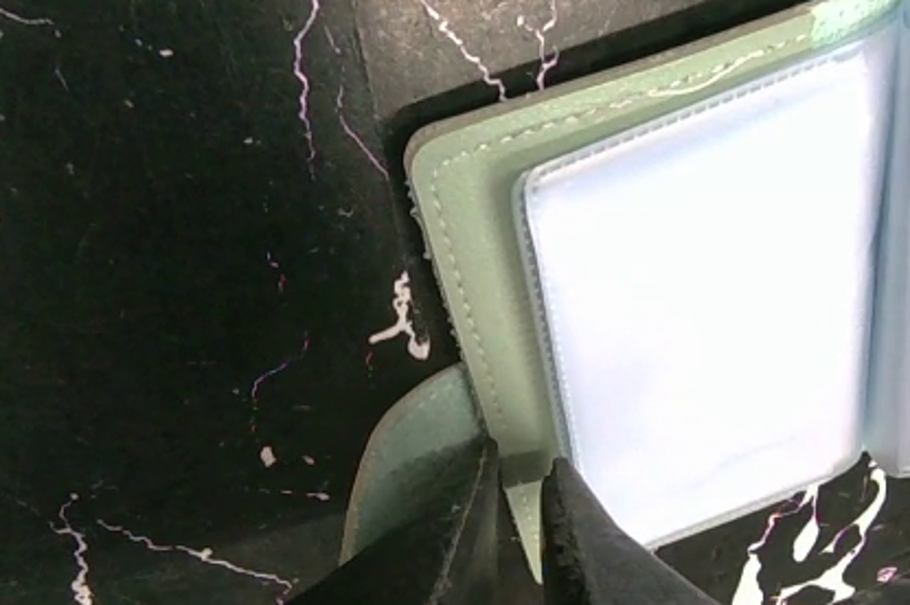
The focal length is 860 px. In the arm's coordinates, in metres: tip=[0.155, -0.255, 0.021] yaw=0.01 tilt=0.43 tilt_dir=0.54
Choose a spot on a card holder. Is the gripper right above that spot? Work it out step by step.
Card holder: pixel (702, 244)
Spot straight below the gripper: (517, 468)
Gap right in the image ≈ 0.027 m
Gap up in the image ≈ 0.042 m
Image right, in the arm's axes = (cos(yaw), sin(yaw)) = (cos(0.01), sin(0.01)) = (1.000, 0.010)
Image up, in the arm's axes = (-sin(yaw), cos(yaw)) = (-0.010, 1.000)
Move = gap right × image right + gap up × image up = 0.027 × (1.000, 0.010) + 0.042 × (-0.010, 1.000) = (0.027, 0.042) m
Target = tip + move = (0.155, -0.255) + (0.027, 0.042) = (0.182, -0.213) m
Length of the move = √(0.027² + 0.042²) = 0.050 m
Lined up (within 0.02 m)? 0.050 ≥ 0.02, so no
